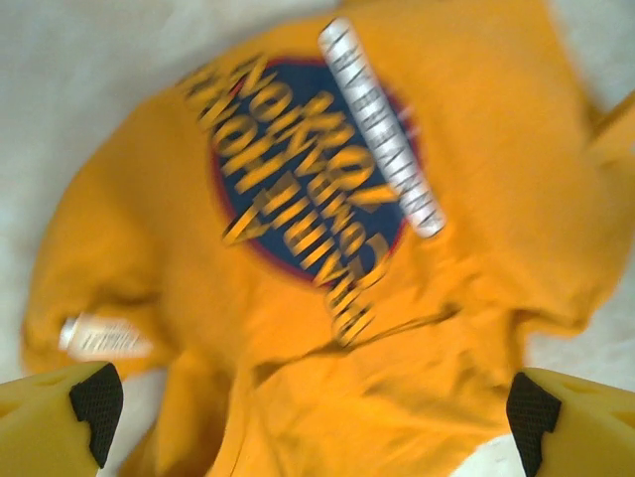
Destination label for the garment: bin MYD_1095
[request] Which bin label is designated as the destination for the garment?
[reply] MYD_1095
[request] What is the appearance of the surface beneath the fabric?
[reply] The fabric lies on a pale, whitish-grey surface.
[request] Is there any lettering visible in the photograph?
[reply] Yes, there is lettering visible in the photograph.
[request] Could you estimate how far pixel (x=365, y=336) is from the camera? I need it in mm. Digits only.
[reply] 263
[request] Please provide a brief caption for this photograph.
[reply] Crumpled printed garment between gripper fingers
